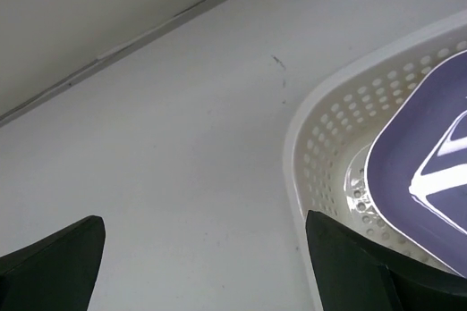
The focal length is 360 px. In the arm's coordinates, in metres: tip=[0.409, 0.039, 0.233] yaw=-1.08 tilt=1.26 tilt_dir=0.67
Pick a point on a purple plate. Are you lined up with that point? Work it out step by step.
Purple plate: pixel (433, 169)
Going straight down, the gripper lands at: (325, 262)
Gap right in the picture ≈ 0.096 m
Gap up in the picture ≈ 0.058 m
Picture right, in the arm's axes = (cos(yaw), sin(yaw)) = (cos(-1.08), sin(-1.08)) = (0.471, -0.882)
Picture up, in the arm's axes = (-sin(yaw), cos(yaw)) = (0.882, 0.471)
Move = gap right * picture right + gap up * picture up = 0.096 * (0.471, -0.882) + 0.058 * (0.882, 0.471) = (0.096, -0.057) m
Goal = tip + move = (0.409, 0.039) + (0.096, -0.057) = (0.505, -0.018) m
Length of the move = sqrt(0.096^2 + (-0.057)^2) = 0.112 m
Lined up (within 0.02 m)? 0.112 >= 0.02, so no
